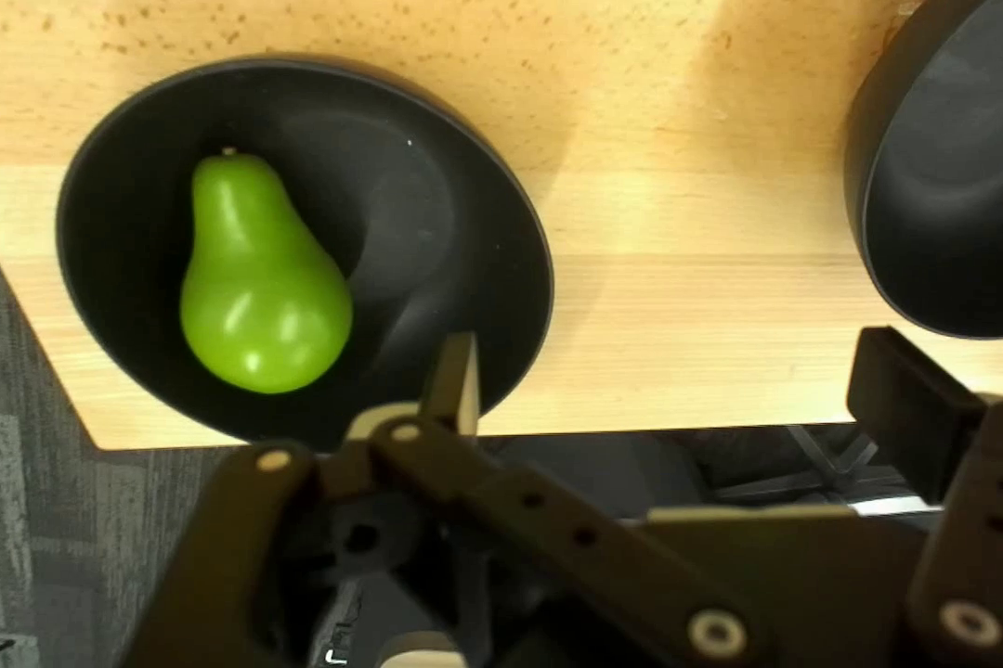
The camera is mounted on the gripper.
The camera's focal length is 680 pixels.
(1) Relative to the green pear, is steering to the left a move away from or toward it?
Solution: toward
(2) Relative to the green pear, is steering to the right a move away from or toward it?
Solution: away from
